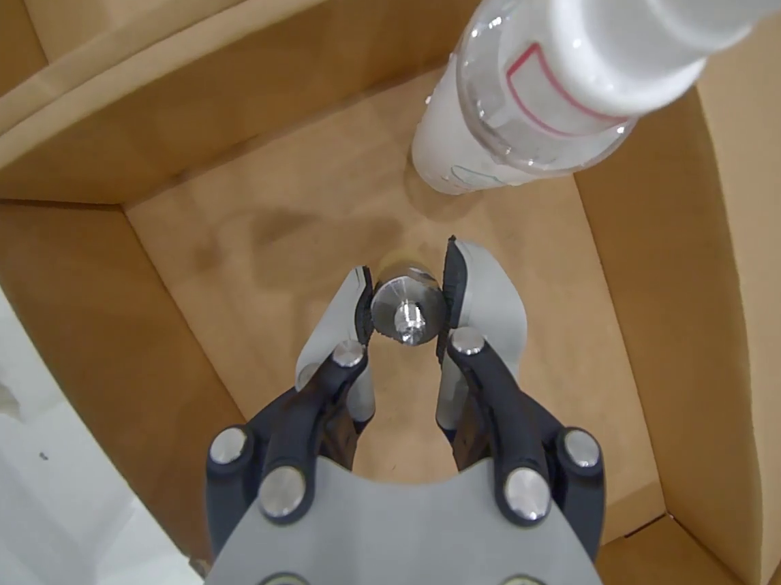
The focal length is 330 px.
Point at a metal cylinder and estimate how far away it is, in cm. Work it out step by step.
Pixel: (414, 295)
Edges: (374, 292), (445, 314)
Apparent span = √((445 - 374)² + (314 - 292)²) = 74 px
Physical span ≈ 2.4 cm
Distance from the camera = focal length · physical span / apparent span = 330 · 2.4 / 74 = 10.7 cm
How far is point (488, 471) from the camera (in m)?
0.061
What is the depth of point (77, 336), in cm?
10.1
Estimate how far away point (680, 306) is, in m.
0.135
